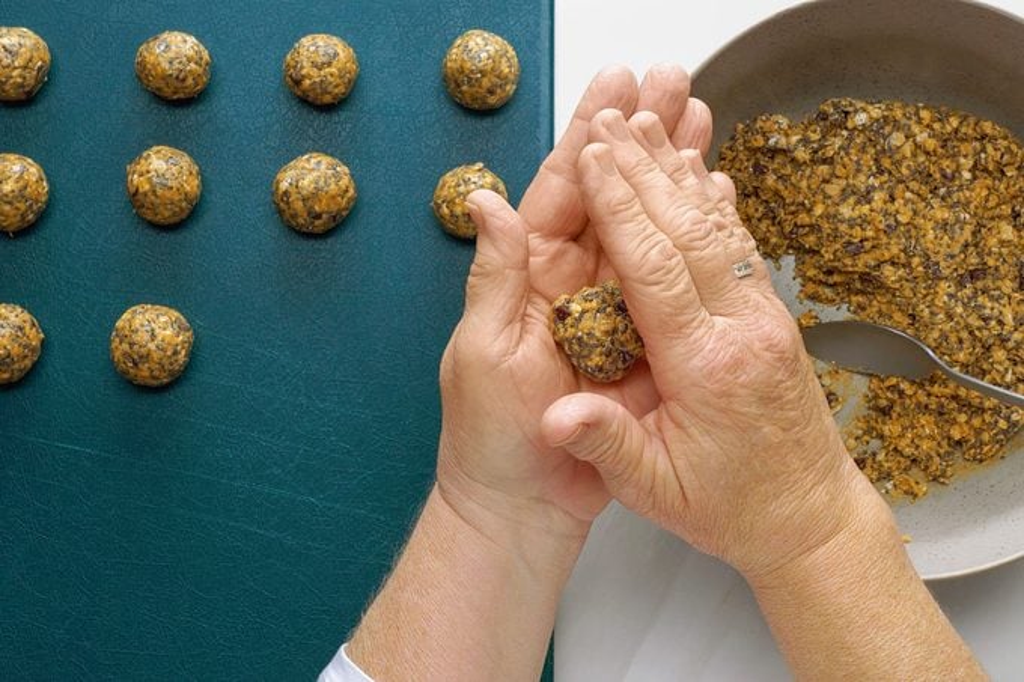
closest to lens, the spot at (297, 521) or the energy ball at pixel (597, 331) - the energy ball at pixel (597, 331)
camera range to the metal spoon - 78 cm
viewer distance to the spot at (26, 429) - 83 cm
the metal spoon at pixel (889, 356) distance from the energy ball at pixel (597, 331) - 16 cm
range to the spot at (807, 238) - 78 cm
